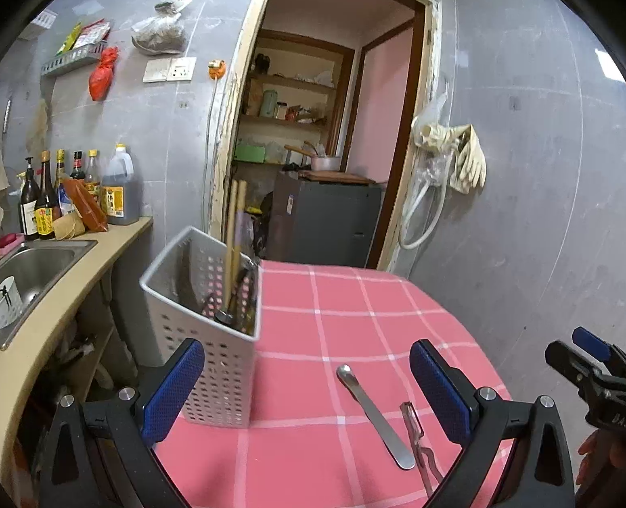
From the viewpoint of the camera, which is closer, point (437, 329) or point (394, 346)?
point (394, 346)

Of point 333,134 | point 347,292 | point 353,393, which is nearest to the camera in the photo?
point 353,393

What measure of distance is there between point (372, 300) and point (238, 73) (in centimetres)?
77.0

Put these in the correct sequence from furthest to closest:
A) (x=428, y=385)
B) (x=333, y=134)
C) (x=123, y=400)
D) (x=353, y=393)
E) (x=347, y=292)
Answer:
(x=333, y=134)
(x=347, y=292)
(x=353, y=393)
(x=428, y=385)
(x=123, y=400)

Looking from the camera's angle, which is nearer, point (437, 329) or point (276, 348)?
point (276, 348)

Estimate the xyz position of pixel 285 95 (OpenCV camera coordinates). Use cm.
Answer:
(-22.8, -136.2, 180.7)

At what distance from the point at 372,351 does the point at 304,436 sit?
18.0cm

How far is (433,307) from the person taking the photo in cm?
47.1

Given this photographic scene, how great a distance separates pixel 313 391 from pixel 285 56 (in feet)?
7.676

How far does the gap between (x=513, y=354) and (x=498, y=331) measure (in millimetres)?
101

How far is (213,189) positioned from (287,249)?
0.670 metres

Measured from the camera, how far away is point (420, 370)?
0.091m

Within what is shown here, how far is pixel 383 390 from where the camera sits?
27.5cm

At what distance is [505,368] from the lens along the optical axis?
54.3cm

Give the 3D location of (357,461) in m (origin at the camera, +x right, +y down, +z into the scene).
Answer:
(0.045, 0.200, 0.176)

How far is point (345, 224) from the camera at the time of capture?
1.350m

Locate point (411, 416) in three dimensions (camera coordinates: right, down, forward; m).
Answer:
(0.121, 0.192, 0.234)

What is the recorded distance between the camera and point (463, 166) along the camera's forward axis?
0.686 m

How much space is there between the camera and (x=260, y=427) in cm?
20.3

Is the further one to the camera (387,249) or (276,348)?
(387,249)

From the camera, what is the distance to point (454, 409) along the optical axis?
6.0cm

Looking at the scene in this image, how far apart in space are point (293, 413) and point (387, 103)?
1.649m

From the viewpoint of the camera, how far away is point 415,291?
517 millimetres
